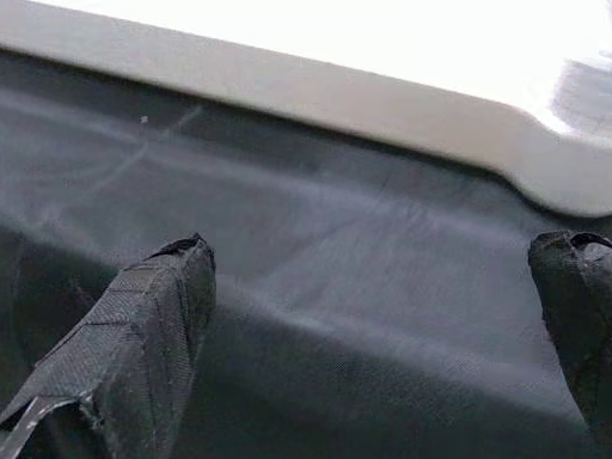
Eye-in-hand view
Q1. Which one's nearer, pixel 348,426 or pixel 500,244?
A1. pixel 348,426

Q2. Distance of pixel 348,426 relative to pixel 469,276 (mm)?
A2. 74

Q3. Tell me the distance from the viewpoint to pixel 5,240. In mm, please.
A3. 212

